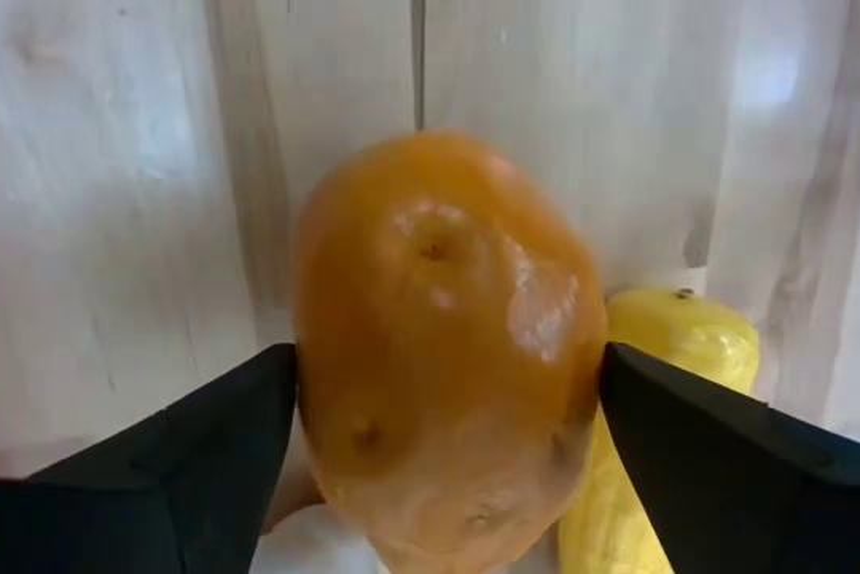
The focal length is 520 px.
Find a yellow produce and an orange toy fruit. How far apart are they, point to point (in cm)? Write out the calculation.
Yellow produce: at (680, 327), depth ≈ 12.4 cm
Orange toy fruit: at (451, 310), depth ≈ 8.4 cm
Offset across the image ≈ 5.9 cm
Depth offset = 12.4 − 8.4 = 4.0 cm
Total distance = √(offset across the image² + depth offset²) = √(5.9² + 4.0²) = 7.1 cm
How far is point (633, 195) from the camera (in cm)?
14.3
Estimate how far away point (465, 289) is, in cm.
8.4
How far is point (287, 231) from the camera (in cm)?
12.5
